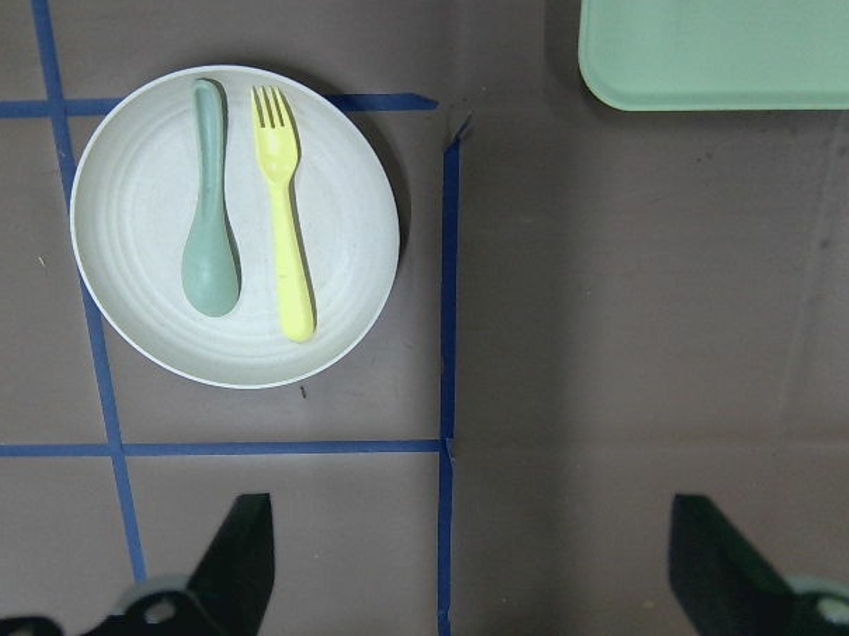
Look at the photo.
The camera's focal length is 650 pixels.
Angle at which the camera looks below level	70°
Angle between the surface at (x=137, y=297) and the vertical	62°
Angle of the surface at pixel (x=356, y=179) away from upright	82°
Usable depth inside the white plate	2.1 cm
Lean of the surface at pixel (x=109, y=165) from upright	47°
